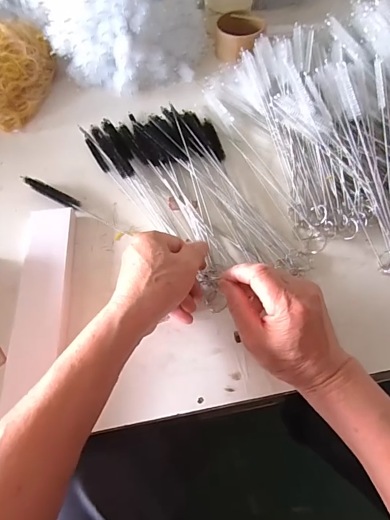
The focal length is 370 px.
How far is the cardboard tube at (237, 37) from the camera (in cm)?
60.4
